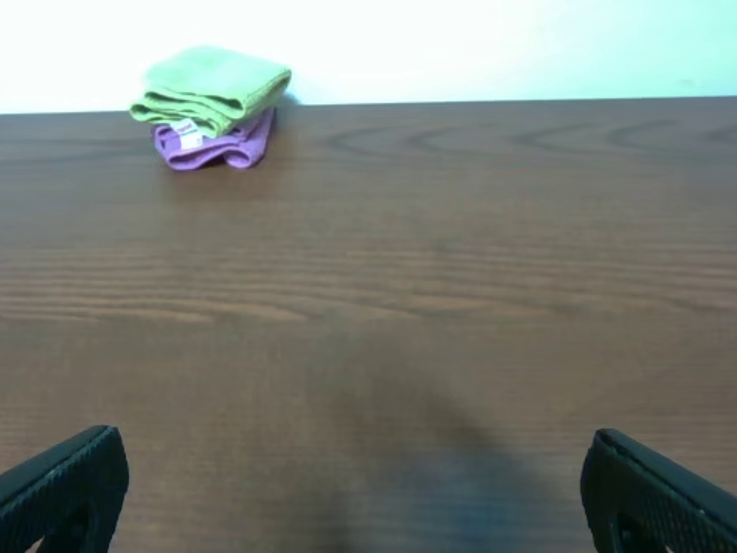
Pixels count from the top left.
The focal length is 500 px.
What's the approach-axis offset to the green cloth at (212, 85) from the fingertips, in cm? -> Something like 43 cm.
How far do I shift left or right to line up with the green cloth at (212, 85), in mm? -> About 129 mm left.
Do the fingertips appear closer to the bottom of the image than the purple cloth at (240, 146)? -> Yes.
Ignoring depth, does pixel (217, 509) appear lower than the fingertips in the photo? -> Yes.
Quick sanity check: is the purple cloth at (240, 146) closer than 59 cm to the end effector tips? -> Yes.
